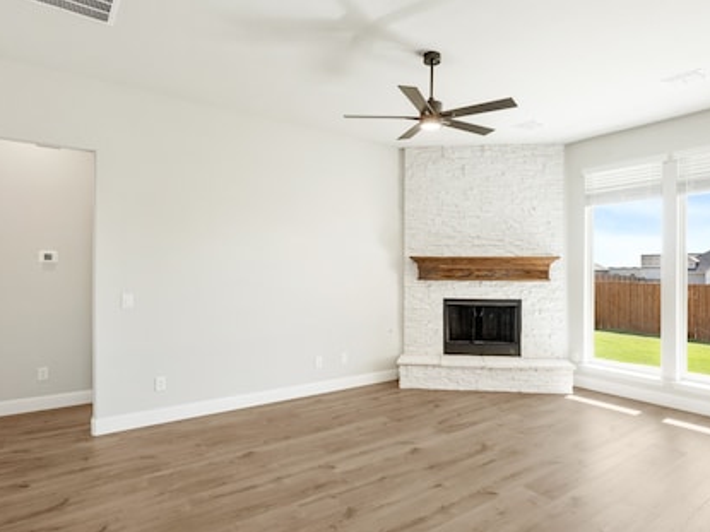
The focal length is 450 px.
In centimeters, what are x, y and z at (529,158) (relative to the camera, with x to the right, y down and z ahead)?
(223, -136, 546)

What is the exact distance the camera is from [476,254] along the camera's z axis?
5603mm

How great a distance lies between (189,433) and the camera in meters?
3.99

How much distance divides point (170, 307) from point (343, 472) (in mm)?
2285

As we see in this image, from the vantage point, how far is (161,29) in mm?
3134

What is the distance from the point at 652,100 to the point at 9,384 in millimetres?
6670

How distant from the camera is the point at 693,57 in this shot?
10.0 feet

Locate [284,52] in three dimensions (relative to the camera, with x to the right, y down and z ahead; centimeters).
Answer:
(-49, -156, 335)

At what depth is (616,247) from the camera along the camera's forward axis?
504 centimetres

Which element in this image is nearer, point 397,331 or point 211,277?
point 211,277

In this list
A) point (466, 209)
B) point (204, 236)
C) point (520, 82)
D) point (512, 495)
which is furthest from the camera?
point (466, 209)

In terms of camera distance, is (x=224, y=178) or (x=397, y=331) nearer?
(x=224, y=178)

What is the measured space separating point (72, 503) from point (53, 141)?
2.75 meters

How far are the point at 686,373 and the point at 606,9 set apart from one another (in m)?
3.76

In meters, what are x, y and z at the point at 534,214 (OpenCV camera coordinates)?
(2.29, -0.65, 5.44)

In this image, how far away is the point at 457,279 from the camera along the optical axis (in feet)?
18.3

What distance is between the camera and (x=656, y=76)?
3399 millimetres

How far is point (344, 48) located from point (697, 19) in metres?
2.29

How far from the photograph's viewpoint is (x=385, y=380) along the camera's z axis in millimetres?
5609

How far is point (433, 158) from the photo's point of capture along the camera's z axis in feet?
18.7

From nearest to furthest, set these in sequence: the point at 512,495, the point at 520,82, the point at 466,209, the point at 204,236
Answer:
the point at 512,495, the point at 520,82, the point at 204,236, the point at 466,209

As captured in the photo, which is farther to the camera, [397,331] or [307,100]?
[397,331]

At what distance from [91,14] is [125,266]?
1.98 metres
